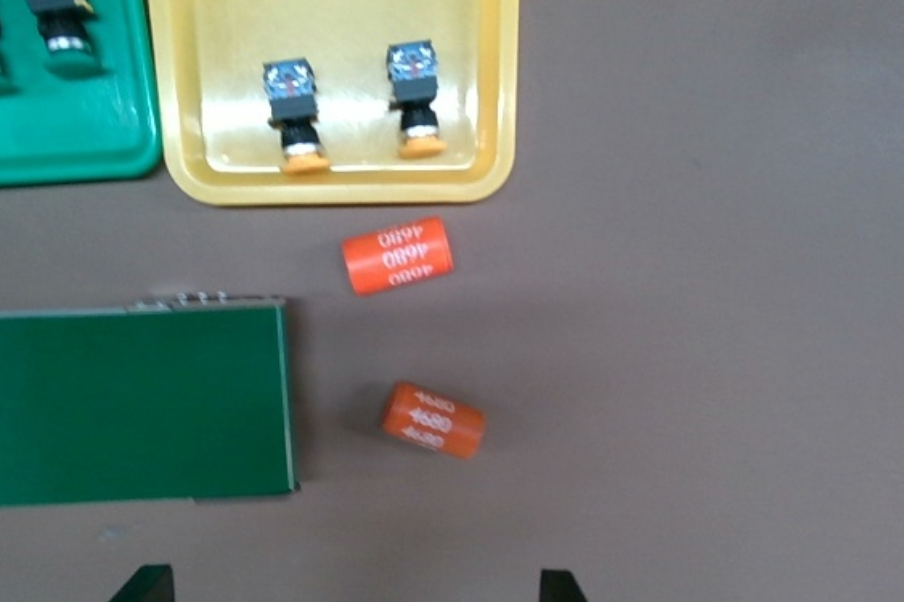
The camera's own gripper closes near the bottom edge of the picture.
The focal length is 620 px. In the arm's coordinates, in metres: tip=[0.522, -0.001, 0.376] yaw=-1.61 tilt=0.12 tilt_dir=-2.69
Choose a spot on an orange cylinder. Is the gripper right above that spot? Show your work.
Orange cylinder: pixel (423, 416)
Spot straight below the gripper: (361, 331)
Offset right in the picture ≈ 0.049 m
Offset up in the picture ≈ -0.067 m
Picture right, in the arm's axes = (cos(yaw), sin(yaw)) = (cos(-1.61), sin(-1.61)) = (-0.039, -0.999)
Picture up, in the arm's axes = (-sin(yaw), cos(yaw)) = (0.999, -0.039)
Move = offset right × picture right + offset up × picture up = 0.049 × (-0.039, -0.999) + (-0.067) × (0.999, -0.039) = (-0.069, -0.046) m
Target = tip + move = (0.522, -0.001) + (-0.069, -0.046) = (0.453, -0.047) m
Distance to move = √((-0.069)² + (-0.046)²) = 0.083 m
Lined up (within 0.02 m)? 0.083 ≥ 0.02, so no
